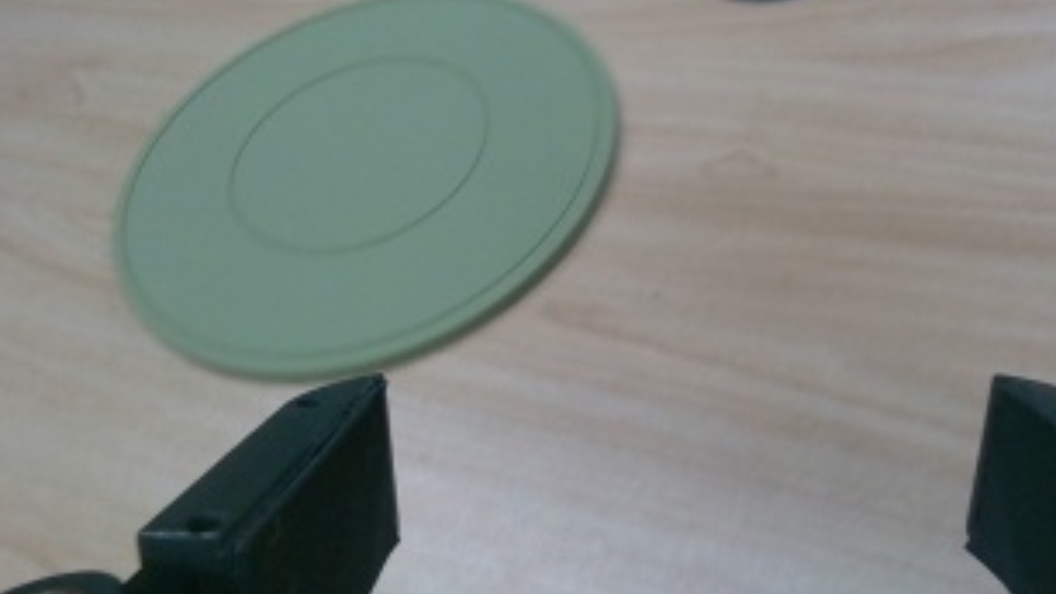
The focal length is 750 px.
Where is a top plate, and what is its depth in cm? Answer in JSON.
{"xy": [370, 181], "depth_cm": 23.1}
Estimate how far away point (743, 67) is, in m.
0.234
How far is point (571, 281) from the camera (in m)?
0.201
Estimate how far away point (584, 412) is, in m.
0.181
